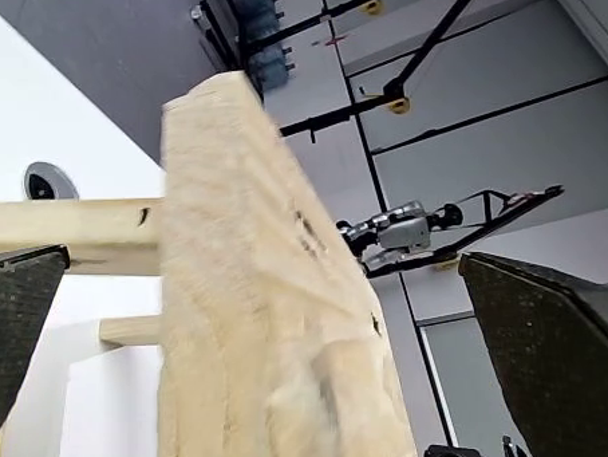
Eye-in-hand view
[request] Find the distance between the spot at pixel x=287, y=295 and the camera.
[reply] Roughly 8.3 cm.
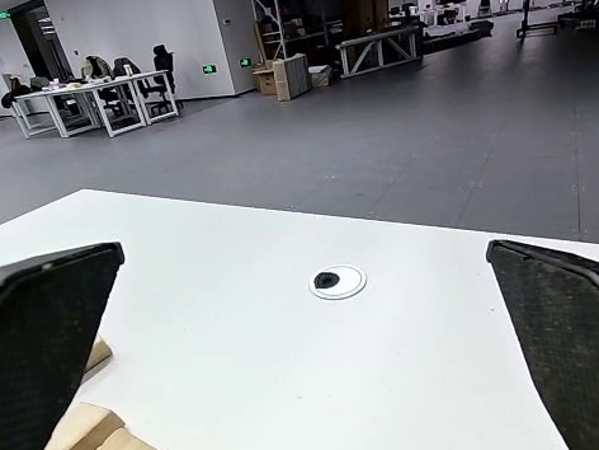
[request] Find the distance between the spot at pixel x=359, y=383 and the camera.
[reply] Roughly 28.1 cm.
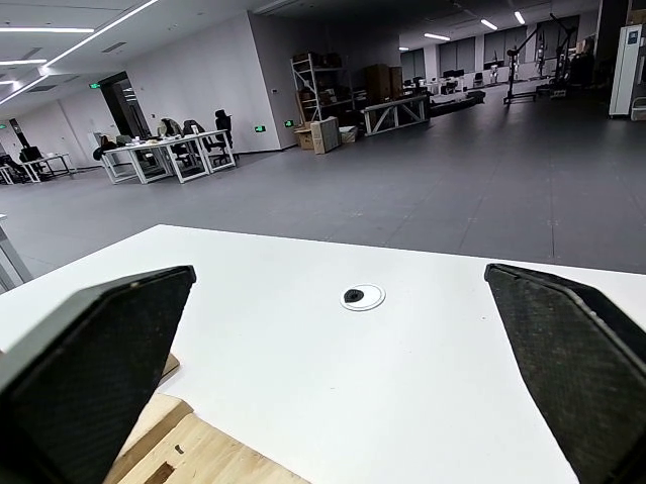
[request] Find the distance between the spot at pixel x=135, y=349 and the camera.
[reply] Roughly 7.0 cm.
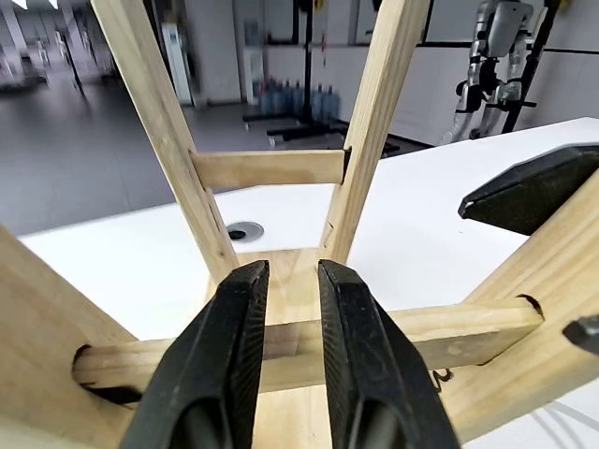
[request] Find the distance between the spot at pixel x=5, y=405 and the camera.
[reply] Roughly 6.2 cm.
